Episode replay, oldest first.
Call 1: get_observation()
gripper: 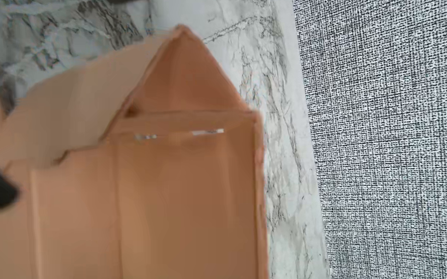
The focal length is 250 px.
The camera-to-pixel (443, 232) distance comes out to 340 millimetres.
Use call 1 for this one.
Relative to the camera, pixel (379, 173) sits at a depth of 390 millimetres.
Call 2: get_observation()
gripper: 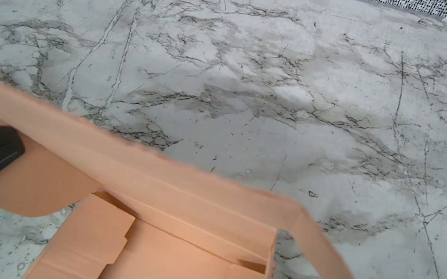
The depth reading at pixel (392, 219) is 197 millimetres.
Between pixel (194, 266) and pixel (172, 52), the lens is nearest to pixel (194, 266).
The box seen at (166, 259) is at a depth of 208 millimetres.
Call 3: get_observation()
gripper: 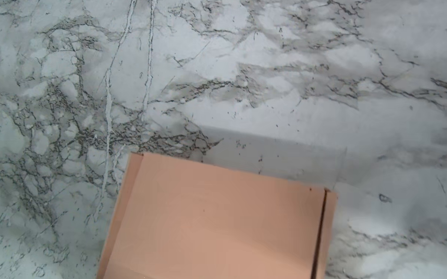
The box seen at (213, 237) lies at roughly 164 millimetres from the camera.
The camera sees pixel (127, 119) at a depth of 287 millimetres.
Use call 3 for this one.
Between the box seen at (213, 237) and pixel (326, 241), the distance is 72 millimetres.
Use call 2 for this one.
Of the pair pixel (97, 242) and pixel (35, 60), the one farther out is pixel (35, 60).
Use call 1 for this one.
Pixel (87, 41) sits 171 millimetres from the camera.
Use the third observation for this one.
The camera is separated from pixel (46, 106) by 345 millimetres.
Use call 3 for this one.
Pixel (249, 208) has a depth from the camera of 160 millimetres.
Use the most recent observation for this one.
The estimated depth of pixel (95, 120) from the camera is 305 millimetres.
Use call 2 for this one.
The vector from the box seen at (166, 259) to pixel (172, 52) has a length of 229 millimetres.
